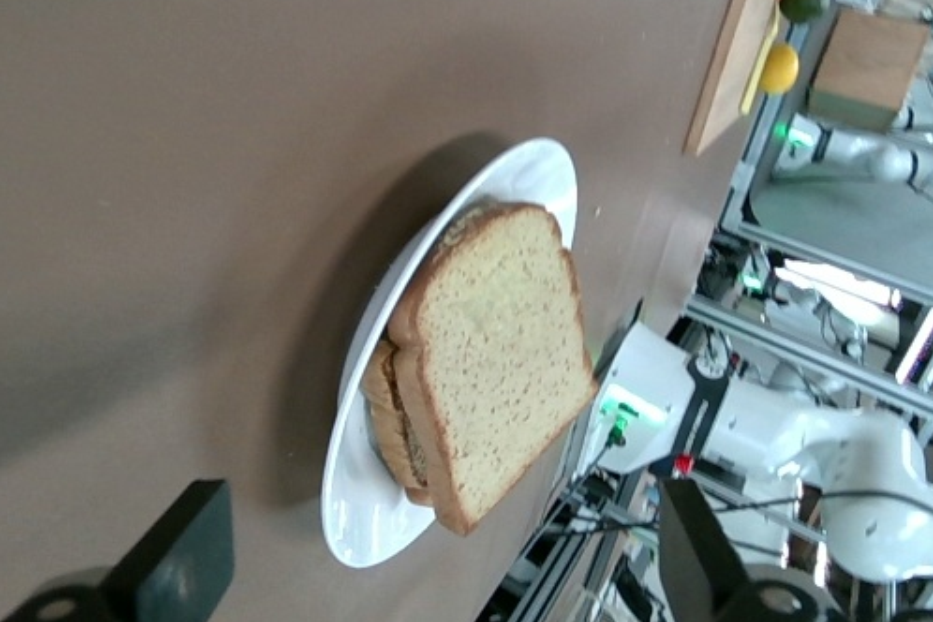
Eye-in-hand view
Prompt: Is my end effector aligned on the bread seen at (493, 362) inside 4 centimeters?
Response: yes

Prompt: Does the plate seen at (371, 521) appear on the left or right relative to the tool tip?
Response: Left!

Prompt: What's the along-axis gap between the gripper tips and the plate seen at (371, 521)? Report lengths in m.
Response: The plate seen at (371, 521): 0.177 meters.

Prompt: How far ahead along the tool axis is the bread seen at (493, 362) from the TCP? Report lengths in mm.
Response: 172 millimeters or so.

